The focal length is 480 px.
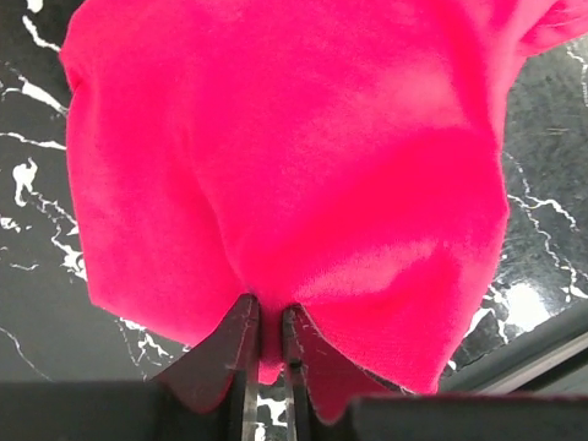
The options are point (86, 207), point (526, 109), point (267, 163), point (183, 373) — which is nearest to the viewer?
point (183, 373)

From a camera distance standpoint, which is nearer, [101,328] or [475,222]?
[475,222]

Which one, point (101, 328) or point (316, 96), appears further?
point (101, 328)

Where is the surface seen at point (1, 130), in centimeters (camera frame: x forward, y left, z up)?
(21.4, 13.3, 4.1)

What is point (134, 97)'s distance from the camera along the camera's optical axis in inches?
6.46

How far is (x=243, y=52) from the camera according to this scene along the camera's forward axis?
157mm

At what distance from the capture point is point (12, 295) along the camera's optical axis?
0.240 metres

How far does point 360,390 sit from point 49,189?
0.653ft

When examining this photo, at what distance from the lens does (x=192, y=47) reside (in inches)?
6.24

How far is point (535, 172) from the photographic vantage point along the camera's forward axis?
0.241 m

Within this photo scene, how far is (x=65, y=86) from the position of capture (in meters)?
0.210

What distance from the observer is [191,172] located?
0.527 ft

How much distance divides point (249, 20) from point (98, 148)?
0.068 meters

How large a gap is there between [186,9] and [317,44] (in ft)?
0.146

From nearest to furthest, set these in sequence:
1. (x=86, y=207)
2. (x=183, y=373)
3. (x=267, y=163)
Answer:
(x=183, y=373) → (x=267, y=163) → (x=86, y=207)

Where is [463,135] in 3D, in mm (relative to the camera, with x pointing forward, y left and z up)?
(166, -58, 29)

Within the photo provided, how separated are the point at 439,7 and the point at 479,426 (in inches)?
6.34

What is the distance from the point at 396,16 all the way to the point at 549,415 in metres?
0.153

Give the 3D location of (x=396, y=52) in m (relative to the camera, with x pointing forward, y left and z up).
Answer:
(0.161, -0.034, 0.055)

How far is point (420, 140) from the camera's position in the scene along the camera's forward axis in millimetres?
163

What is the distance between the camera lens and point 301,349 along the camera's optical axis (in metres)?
0.099

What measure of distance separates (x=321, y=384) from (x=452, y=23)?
0.442 feet
